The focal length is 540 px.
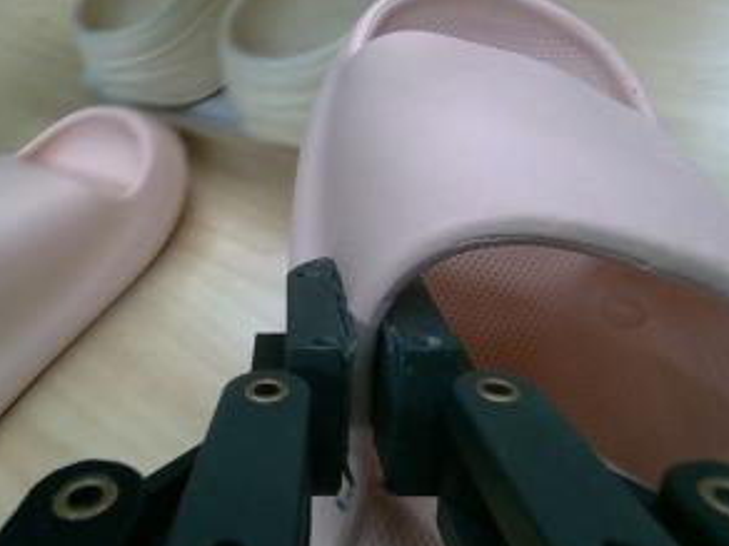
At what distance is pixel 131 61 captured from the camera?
0.26m

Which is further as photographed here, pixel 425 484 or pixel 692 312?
pixel 692 312

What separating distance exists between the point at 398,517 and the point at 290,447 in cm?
4.6

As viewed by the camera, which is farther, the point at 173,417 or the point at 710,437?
the point at 173,417

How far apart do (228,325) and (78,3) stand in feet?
0.62

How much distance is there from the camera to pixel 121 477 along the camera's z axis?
0.180 ft

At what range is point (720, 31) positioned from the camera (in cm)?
26.7

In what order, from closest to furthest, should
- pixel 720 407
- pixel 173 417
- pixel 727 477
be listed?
pixel 727 477 < pixel 720 407 < pixel 173 417

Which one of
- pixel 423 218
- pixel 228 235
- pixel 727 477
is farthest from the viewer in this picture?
pixel 228 235

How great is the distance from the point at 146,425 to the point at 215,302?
0.193ft

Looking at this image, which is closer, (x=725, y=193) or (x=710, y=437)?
(x=710, y=437)

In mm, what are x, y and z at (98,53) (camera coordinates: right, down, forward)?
(-133, -110, 258)

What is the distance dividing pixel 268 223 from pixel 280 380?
0.625ft

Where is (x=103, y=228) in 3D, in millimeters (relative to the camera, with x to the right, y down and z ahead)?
(-114, -20, 226)

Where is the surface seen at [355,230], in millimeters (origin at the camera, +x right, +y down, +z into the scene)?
(-2, -8, 103)

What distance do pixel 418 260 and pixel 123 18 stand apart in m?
0.28

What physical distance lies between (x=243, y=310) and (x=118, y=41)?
146 mm

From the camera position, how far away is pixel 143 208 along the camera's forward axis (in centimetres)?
23.3

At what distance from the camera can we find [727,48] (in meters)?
0.26

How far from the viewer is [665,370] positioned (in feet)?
0.44

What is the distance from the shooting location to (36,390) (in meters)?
0.23

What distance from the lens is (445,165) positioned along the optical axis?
10.0 cm

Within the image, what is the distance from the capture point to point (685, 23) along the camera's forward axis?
0.896 feet
